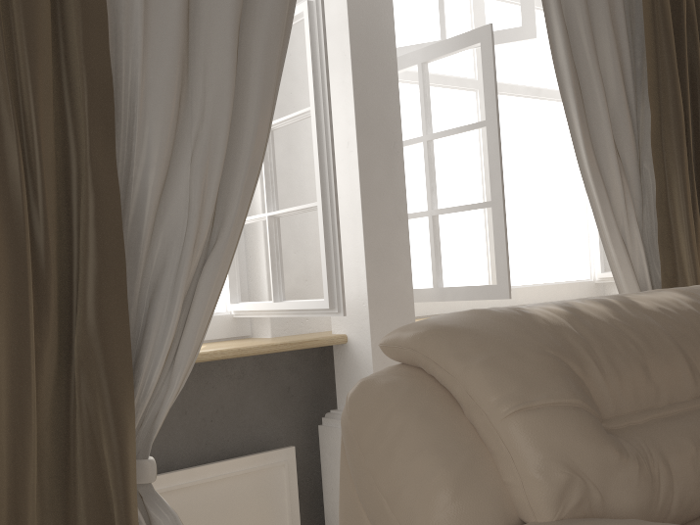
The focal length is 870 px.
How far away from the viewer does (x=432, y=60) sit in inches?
124

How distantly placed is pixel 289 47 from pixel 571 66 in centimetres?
97

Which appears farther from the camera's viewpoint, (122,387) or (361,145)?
(361,145)

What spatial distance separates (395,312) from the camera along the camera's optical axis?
2.84 m

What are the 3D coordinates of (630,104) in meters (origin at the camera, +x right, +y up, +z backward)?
(1.01, 0.57, -3.14)

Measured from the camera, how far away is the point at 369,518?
1.63 meters

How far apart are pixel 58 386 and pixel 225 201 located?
588 mm

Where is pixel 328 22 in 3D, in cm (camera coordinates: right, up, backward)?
(-7, 79, -287)

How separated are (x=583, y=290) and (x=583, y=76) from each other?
1.53 m

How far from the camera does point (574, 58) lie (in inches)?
118

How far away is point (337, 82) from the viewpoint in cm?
285

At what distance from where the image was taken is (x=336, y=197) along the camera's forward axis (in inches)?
96.1

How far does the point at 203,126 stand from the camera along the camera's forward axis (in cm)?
202

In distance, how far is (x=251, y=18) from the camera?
2.17m

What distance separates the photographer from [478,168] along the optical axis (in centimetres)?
387

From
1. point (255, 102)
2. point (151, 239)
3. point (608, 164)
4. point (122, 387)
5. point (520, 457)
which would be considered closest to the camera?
point (520, 457)

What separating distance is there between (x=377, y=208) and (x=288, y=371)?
25.9 inches

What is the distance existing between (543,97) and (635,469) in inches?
114

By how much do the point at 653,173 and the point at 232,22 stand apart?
185 cm

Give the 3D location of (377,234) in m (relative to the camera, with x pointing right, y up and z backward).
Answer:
(0.09, 0.09, -2.82)

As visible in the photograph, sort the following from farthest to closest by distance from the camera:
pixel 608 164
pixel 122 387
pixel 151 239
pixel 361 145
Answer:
pixel 608 164
pixel 361 145
pixel 151 239
pixel 122 387

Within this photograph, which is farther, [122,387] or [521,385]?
[122,387]

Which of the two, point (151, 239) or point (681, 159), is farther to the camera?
point (681, 159)
